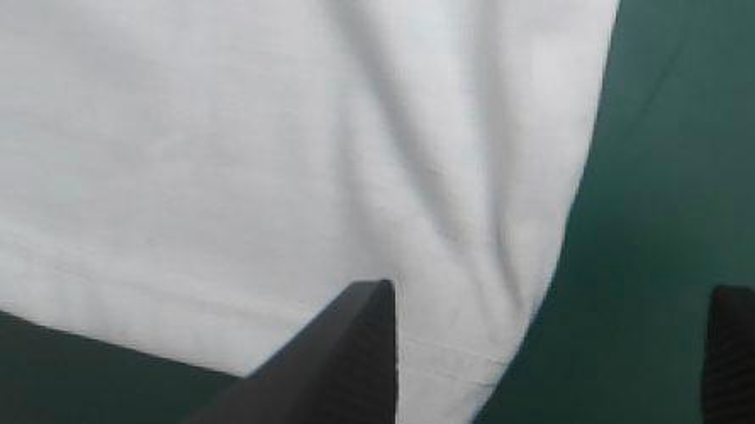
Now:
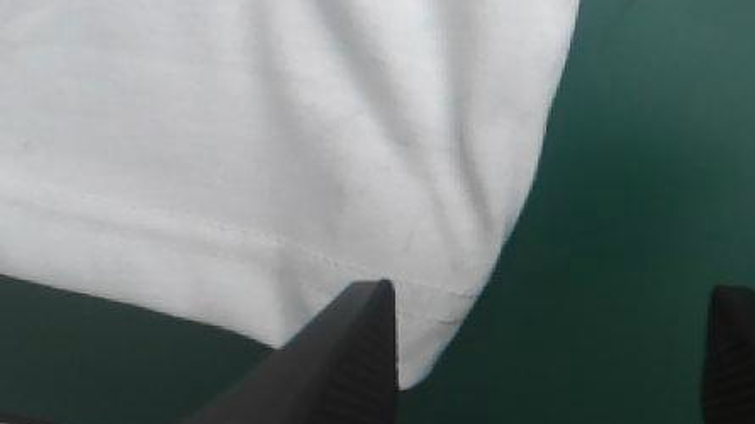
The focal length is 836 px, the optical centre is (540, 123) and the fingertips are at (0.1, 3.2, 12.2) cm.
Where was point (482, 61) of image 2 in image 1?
[517, 173]
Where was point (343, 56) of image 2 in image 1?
[408, 170]
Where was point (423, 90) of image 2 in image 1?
[469, 196]
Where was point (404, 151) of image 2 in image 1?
[453, 244]
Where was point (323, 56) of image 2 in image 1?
[392, 170]
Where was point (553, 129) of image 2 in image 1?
[573, 227]
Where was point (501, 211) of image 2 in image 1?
[530, 293]
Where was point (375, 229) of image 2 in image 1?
[428, 307]
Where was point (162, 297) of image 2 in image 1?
[249, 366]
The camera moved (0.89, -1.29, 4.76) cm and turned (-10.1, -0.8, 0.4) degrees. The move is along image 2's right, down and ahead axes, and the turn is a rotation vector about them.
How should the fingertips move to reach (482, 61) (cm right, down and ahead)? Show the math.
In image 1: (517, 173)
Lens distortion: small
Without the rotation = (517, 173) rotated by (10.1, 0.8, -0.4) degrees = (528, 25)
Shift in x = 528 - 482 = 46 px
Pixels from centre = 528 - 540 = -12 px
Depth = (focal length * move right - pixels from centre * move ahead) / shift = (836 * 0.89 - (-12) * 4.76) / 46 = (744.04 - (-57.12)) / 46 = 801.16 / 46 = 17.4 cm
Right of the camera = (x - centre x) * depth / focal length = (482 - 540) * 17.4 / 836 = -1.2 cm
Down from the camera = (y - centre y) * depth / focal length = (61 - 123) * 17.4 / 836 = -1.3 cm
From the fingertips = (right, down, depth) - fingertips = (-1.2, -1.3, 17.4) - (0.1, 3.2, 12.2) = (-1.3, -4.5, 5.2) cm
Between the fingers? no
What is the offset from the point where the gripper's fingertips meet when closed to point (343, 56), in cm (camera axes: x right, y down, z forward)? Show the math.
In image 1: (408, 170)
Lens distortion: small
Without the rotation = (408, 170) rotated by (10.1, 0.8, -0.4) degrees = (419, 23)
Shift in x = 419 - 343 = 76 px
Pixels from centre = 419 - 540 = -121 px
Depth = (focal length * move right - pixels from centre * move ahead) / shift = (836 * 0.89 - (-121) * 4.76) / 76 = (744.04 - (-575.96)) / 76 = 1320 / 76 = 17.4 cm
Right of the camera = (x - centre x) * depth / focal length = (343 - 540) * 17.4 / 836 = -4.1 cm
Down from the camera = (y - centre y) * depth / focal length = (56 - 123) * 17.4 / 836 = -1.4 cm
From the fingertips = (right, down, depth) - fingertips = (-4.1, -1.4, 17.4) - (0.1, 3.2, 12.2) = (-4.2, -4.6, 5.2) cm
Between the fingers? no
